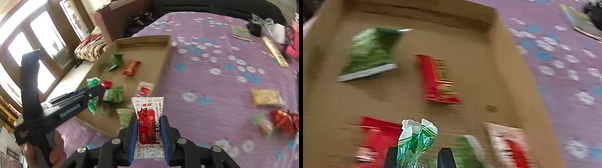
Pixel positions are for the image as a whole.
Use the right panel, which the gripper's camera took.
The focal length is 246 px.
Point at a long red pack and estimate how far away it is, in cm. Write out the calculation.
Location: (437, 80)
Edges: (422, 85), (446, 75)
Size in the image = √((446 - 422)² + (85 - 75)²) = 26 px
Physical size ≈ 2.3 cm
Depth = focal length × physical size / size in the image = 246 × 2.3 / 26 = 21.8 cm
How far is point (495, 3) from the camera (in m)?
0.41
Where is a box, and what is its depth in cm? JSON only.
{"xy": [513, 55], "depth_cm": 25.0}
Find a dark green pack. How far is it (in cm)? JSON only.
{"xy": [475, 166], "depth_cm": 15.2}
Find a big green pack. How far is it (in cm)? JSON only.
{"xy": [371, 52], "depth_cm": 20.2}
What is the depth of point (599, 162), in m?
0.20
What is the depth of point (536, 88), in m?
0.20
